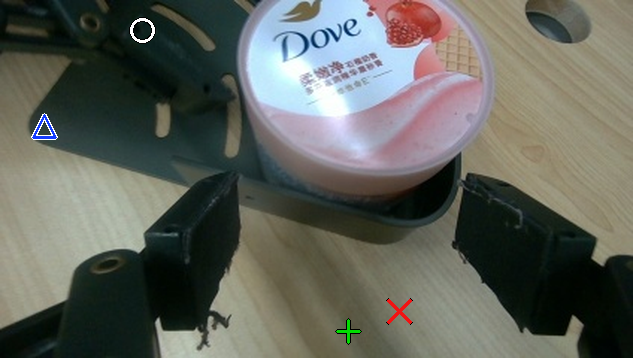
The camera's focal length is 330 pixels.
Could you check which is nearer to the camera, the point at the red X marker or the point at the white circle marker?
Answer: point at the white circle marker
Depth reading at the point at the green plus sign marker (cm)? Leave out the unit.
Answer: 15.3
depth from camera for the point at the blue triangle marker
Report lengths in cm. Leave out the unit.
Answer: 17.6
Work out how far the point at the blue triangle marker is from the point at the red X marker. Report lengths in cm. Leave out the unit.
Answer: 21.2
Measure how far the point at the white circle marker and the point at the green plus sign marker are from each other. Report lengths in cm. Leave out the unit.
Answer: 14.9
